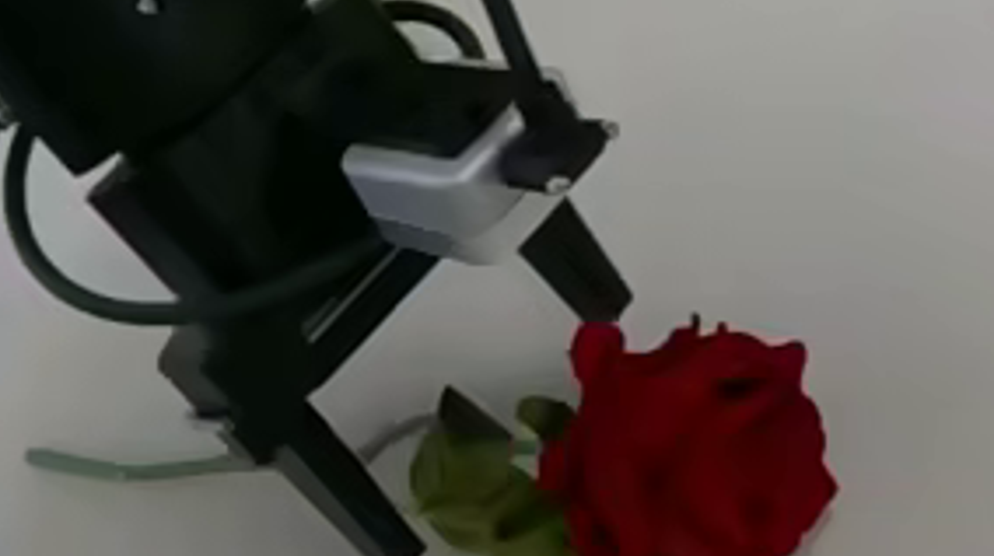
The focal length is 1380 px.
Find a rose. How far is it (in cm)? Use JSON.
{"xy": [684, 466], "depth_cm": 35.2}
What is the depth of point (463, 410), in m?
0.42
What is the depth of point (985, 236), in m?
0.42
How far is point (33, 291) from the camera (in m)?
0.59
